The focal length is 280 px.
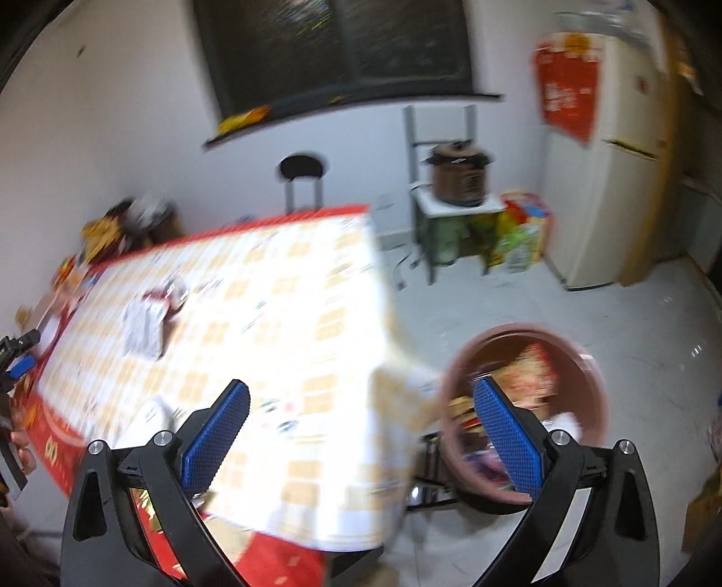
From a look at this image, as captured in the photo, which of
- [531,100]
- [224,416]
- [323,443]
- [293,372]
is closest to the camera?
[224,416]

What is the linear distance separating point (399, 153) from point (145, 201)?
137.5 cm

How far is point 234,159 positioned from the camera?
1212mm

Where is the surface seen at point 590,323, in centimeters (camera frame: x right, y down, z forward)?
(119.5, 11.6, 106.4)

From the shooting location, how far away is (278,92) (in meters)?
1.087

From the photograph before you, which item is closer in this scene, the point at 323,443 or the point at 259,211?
the point at 323,443

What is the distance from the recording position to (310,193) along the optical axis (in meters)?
1.409

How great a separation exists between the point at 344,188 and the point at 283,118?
513mm

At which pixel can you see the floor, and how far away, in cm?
(586, 316), 109.7 cm

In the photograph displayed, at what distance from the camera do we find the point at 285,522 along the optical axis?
0.682ft

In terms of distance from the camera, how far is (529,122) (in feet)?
3.628

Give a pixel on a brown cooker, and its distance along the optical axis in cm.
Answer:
(460, 176), 100.9 cm

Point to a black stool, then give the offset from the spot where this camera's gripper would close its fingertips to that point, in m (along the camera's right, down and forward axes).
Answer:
(302, 165), offset (-0.229, -0.572, 0.871)

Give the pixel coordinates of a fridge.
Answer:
(609,158)

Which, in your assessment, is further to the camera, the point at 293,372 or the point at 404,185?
the point at 404,185

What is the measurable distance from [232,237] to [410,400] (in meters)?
0.576

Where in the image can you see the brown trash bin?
(523, 406)

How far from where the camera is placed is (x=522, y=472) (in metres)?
0.062

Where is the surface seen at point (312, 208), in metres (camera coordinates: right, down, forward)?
(-0.262, -0.509, 1.473)

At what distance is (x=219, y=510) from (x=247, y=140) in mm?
1462

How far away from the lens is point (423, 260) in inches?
61.91

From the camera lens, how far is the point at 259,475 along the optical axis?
0.821 ft
